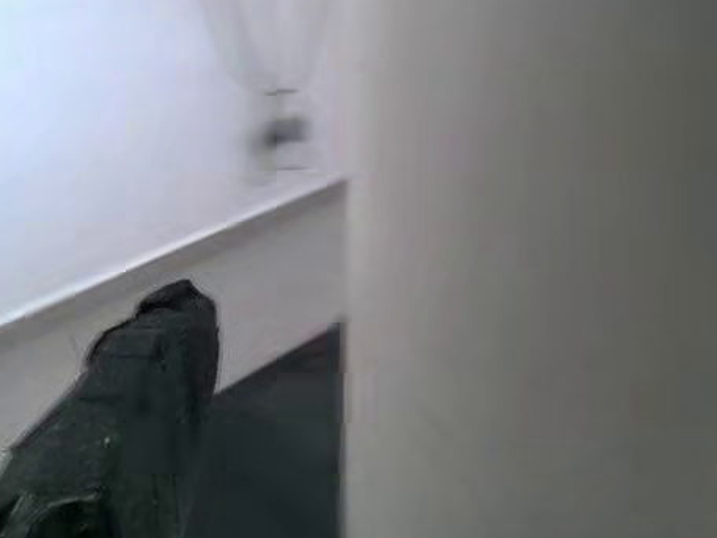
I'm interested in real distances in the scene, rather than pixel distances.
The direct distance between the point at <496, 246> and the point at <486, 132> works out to 1 cm.
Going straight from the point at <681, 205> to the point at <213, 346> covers 7 cm.
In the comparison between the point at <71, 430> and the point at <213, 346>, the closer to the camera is the point at <71, 430>.
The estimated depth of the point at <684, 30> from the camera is 7 cm.
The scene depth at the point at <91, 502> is 6 cm.
